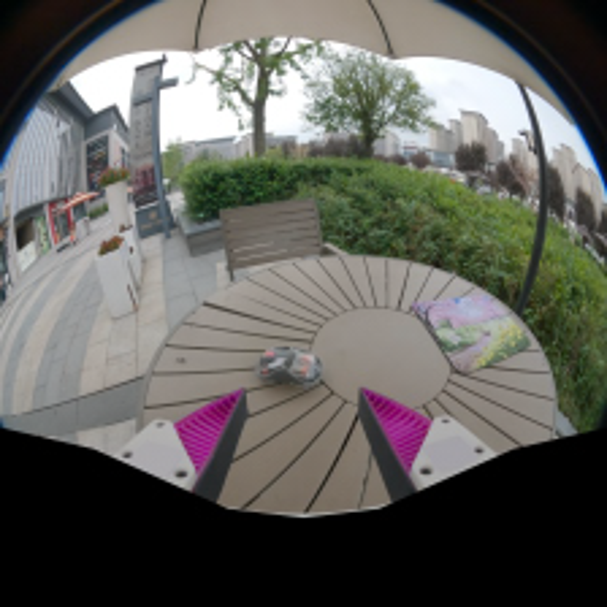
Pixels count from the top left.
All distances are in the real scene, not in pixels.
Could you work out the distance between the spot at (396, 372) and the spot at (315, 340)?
153 mm
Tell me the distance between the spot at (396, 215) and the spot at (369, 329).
2024 mm
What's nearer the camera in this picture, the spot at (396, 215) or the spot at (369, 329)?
the spot at (369, 329)
